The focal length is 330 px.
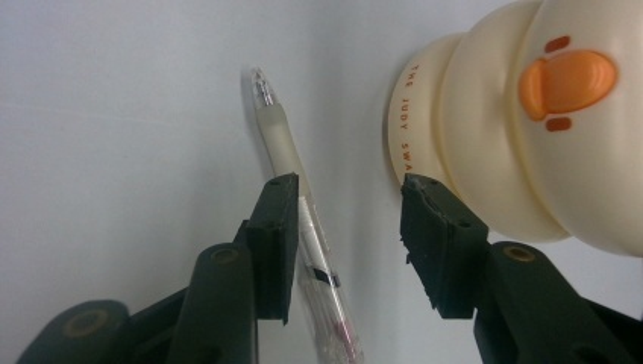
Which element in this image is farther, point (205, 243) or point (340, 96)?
point (340, 96)

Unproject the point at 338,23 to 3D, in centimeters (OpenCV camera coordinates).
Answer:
(0.9, -7.6, 15.6)

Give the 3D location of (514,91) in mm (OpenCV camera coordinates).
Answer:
(62, -29, 104)

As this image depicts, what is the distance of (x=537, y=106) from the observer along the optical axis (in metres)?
0.09

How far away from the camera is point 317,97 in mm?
149

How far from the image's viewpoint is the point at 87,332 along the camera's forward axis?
51 mm

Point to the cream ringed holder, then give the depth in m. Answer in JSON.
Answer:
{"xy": [492, 128], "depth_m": 0.110}

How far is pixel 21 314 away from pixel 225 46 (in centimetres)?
11.3

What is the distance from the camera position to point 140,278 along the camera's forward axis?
0.11 metres

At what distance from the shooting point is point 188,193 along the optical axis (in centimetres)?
12.3

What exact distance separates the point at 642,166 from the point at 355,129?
0.333ft

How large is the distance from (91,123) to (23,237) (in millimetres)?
40

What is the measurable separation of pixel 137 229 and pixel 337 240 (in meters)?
0.08

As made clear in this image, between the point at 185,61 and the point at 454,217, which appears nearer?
the point at 454,217

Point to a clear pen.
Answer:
[304, 205]

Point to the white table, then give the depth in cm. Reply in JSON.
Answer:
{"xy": [114, 152], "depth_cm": 11.2}

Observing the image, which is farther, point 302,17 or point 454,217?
point 302,17

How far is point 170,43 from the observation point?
0.399ft

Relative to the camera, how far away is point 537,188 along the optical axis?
0.11 metres

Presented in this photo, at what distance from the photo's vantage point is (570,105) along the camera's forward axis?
0.284 ft
